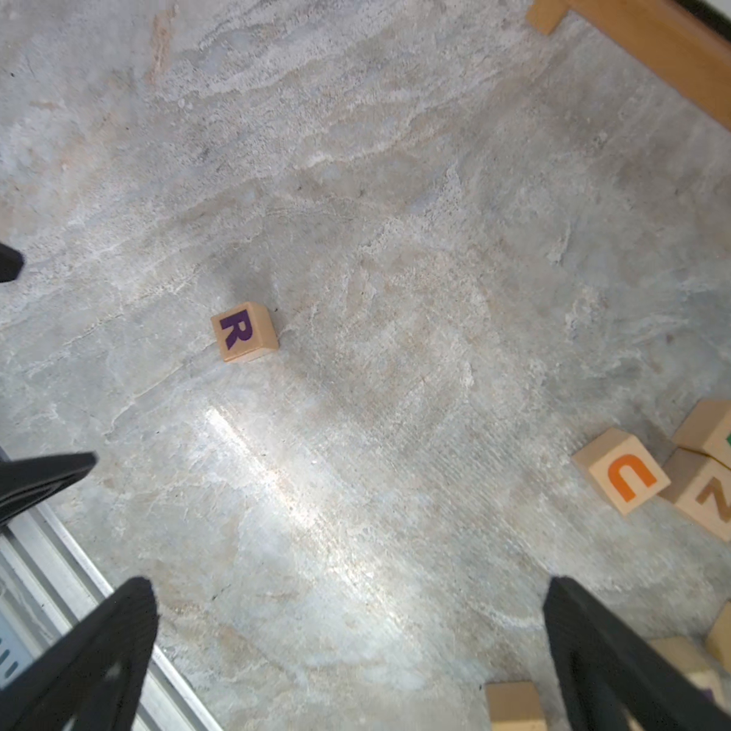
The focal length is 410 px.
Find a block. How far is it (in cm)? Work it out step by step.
Pixel: (612, 460)
Edges: (599, 487), (646, 450)
Span in pixels = √((646 − 599)² + (487 − 450)²) = 60 px
Actual span ≈ 3.0 cm
Distance = focal length × actual span / span in pixels = 410 × 3.0 / 60 = 20.5 cm
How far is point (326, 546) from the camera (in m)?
0.279
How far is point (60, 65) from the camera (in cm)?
32.2
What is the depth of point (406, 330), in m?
0.270
